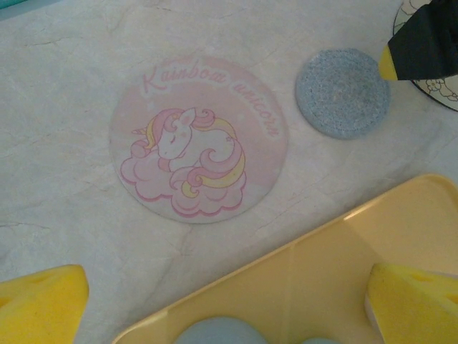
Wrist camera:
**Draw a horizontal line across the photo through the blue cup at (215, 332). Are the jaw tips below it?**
no

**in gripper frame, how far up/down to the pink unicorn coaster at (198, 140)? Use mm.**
25 down

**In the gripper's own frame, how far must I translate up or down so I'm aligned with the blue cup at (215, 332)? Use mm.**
142 down

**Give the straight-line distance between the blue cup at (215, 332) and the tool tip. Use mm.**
163

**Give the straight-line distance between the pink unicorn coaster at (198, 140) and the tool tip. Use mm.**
212

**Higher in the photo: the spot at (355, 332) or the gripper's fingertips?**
the gripper's fingertips

